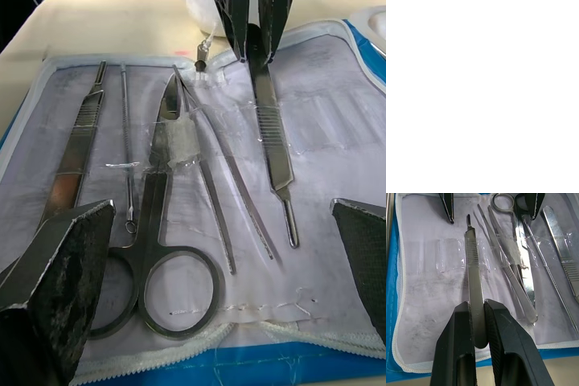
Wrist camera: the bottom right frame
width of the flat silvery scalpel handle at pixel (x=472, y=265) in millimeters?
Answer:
10
